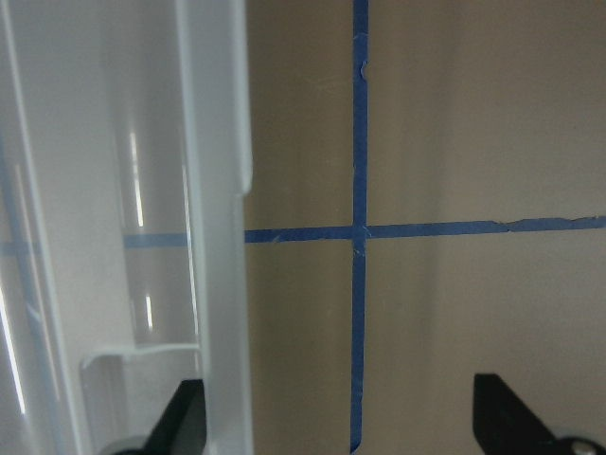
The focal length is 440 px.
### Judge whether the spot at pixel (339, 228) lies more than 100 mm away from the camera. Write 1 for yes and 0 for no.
1

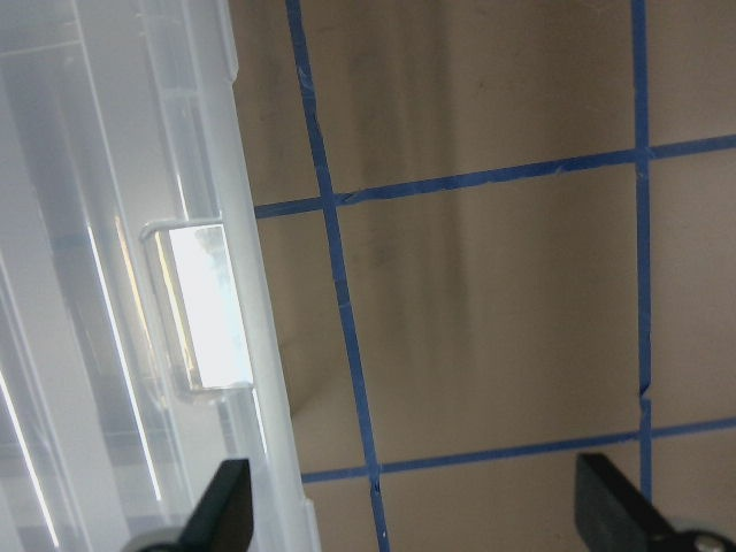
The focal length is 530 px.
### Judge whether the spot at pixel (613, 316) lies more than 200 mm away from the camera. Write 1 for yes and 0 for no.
1

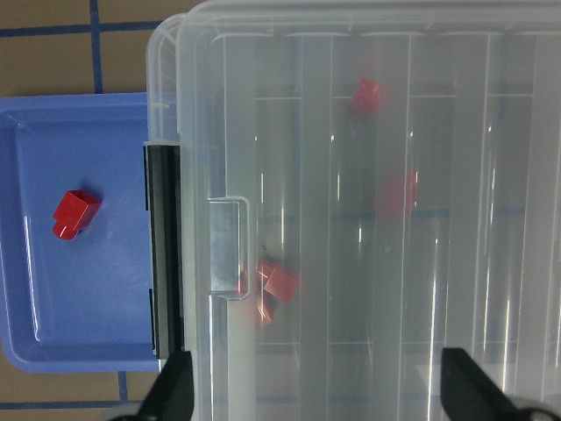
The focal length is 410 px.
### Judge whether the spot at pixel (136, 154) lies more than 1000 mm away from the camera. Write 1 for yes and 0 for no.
0

